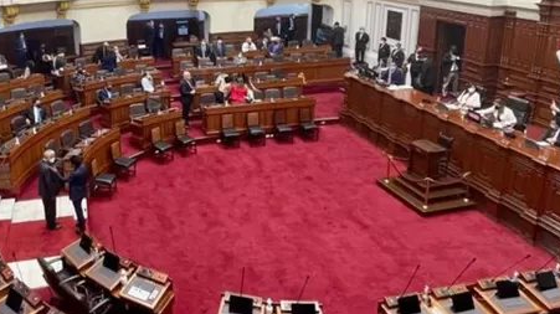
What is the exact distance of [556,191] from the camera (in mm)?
11583

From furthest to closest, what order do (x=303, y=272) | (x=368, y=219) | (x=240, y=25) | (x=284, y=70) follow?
(x=240, y=25), (x=284, y=70), (x=368, y=219), (x=303, y=272)

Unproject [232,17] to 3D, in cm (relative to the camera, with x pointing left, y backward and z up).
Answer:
(198, -2531, 572)

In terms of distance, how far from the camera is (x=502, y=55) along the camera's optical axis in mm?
19577

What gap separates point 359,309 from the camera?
31.0 feet

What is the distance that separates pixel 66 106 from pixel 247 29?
11.4 m

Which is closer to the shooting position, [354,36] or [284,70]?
[284,70]

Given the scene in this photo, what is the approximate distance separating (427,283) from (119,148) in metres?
7.66

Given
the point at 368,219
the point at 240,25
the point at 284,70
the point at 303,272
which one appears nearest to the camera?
the point at 303,272

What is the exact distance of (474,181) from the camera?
13394 millimetres

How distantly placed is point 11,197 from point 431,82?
536 inches

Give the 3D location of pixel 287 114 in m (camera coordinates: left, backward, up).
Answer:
(-0.14, -17.18, 1.16)

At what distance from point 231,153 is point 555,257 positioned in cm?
737

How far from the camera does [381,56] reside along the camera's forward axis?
2249 cm

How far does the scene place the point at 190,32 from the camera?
88.3 ft

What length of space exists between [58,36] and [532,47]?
54.5 ft

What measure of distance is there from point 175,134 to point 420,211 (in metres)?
6.39

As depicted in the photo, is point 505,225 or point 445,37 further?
point 445,37

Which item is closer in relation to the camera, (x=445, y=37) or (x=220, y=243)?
(x=220, y=243)

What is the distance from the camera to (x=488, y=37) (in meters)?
19.5

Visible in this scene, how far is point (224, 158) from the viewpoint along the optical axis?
15436 millimetres

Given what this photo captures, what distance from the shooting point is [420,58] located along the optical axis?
20.6 metres

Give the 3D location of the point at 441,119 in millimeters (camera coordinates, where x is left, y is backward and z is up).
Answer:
(-3417, -14494, 834)
